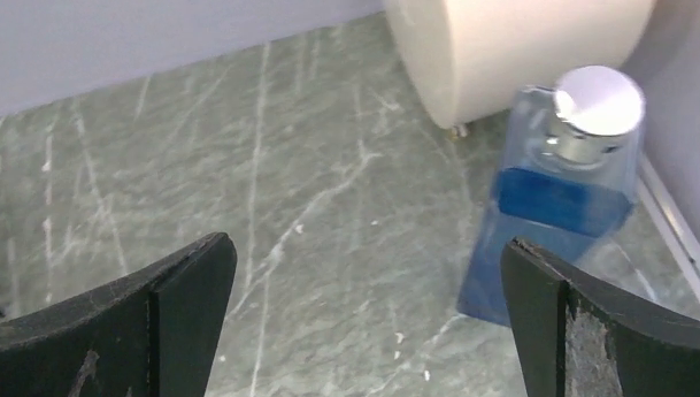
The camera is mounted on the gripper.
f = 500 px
please estimate depth for the surface at (x=471, y=134) Answer: About 536 millimetres.
Can you tell me which is farther away, the surface at (x=144, y=114) or the surface at (x=645, y=48)? Answer: The surface at (x=144, y=114).
Please identify which of the surface at (x=494, y=135) and the surface at (x=382, y=337) is nearest the camera. Answer: The surface at (x=382, y=337).
